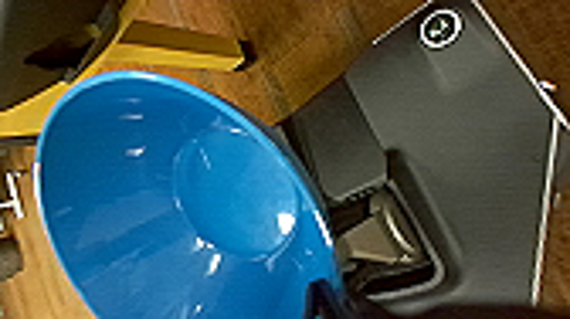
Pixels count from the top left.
Who's farther from the camera here, the blue bowl at column 171, row 198 or the surface at column 286, row 69?
It would be the surface at column 286, row 69.

Who's farther from the camera here, the surface at column 320, row 151 or the surface at column 378, row 76?
It would be the surface at column 320, row 151.

Who's farther from the camera here, the surface at column 25, row 52 or the surface at column 290, row 198?
It would be the surface at column 25, row 52.

Find the distance between the surface at column 517, row 232 and the camera.
Approximately 16.8 inches.

Camera distance of the surface at column 473, row 151?
About 18.0 inches.

Please estimate how far the surface at column 517, row 232 lies from the blue bowl at column 171, row 198.
The distance is about 18.3 inches.

